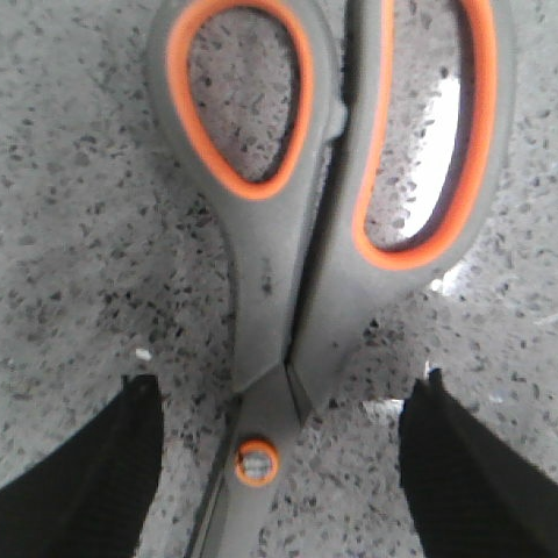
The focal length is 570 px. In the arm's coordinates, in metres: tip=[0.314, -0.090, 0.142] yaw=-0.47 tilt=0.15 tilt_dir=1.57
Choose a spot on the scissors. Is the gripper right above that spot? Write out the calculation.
Scissors: pixel (312, 278)
Where the gripper would land: (287, 381)
Gap right in the image: about 0.004 m
Gap up in the image: about 0.025 m
Image right, in the arm's axes = (cos(yaw), sin(yaw)) = (cos(-0.47), sin(-0.47)) = (0.892, -0.453)
Image up, in the arm's axes = (-sin(yaw), cos(yaw)) = (0.453, 0.892)
Move = gap right * image right + gap up * image up = 0.004 * (0.892, -0.453) + 0.025 * (0.453, 0.892) = (0.015, 0.020) m
New position = tip + move = (0.314, -0.090) + (0.015, 0.020) = (0.329, -0.070) m
Length of the move = sqrt(0.015^2 + 0.020^2) = 0.025 m
Lined up (within 0.02 m)? 0.025 >= 0.02, so no
